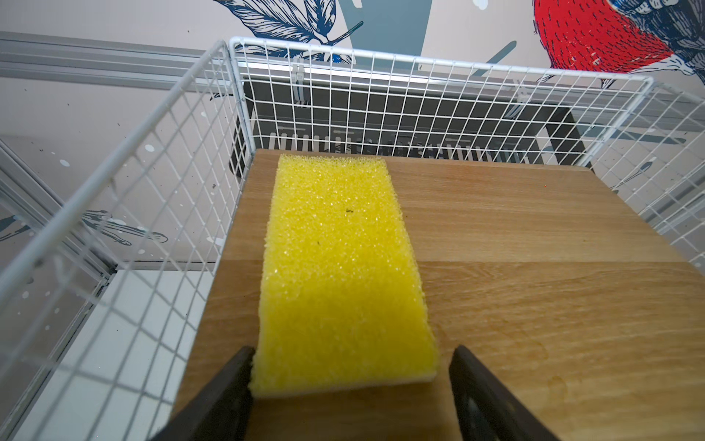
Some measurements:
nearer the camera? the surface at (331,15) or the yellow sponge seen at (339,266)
the yellow sponge seen at (339,266)

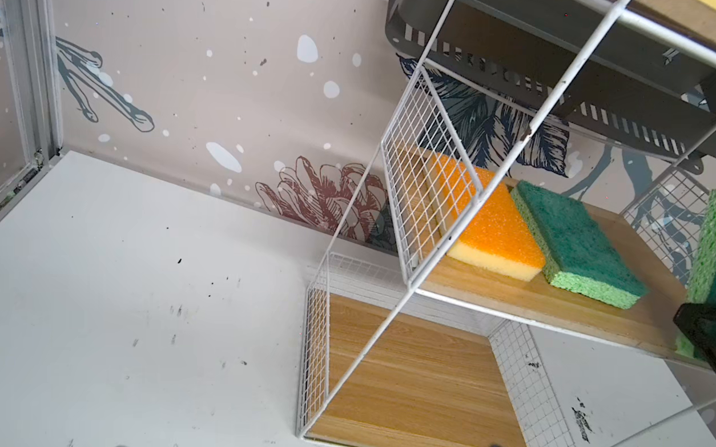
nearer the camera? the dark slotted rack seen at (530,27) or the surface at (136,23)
the dark slotted rack seen at (530,27)

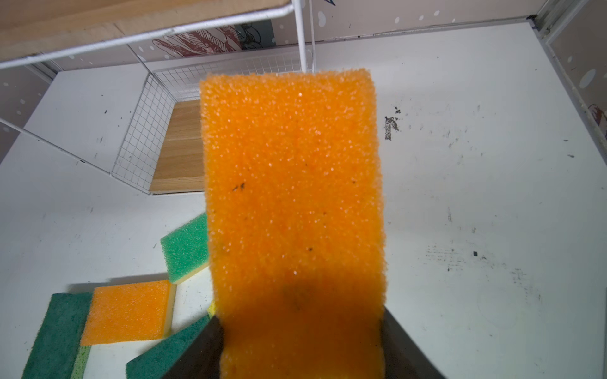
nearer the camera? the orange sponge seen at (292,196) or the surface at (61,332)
the orange sponge seen at (292,196)

